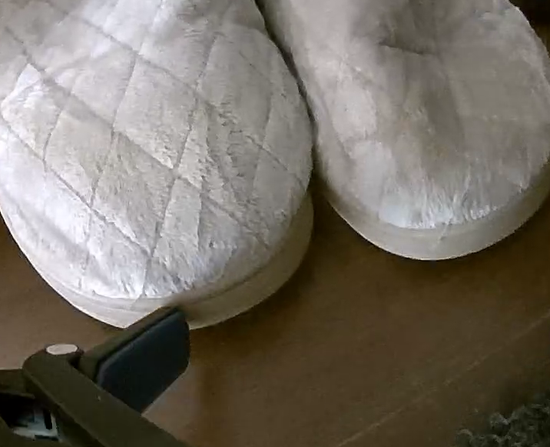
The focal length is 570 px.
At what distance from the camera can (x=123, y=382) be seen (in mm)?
114

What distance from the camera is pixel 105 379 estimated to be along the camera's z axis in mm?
108

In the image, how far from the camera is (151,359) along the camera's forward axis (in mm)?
127

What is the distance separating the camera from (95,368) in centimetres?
10.6
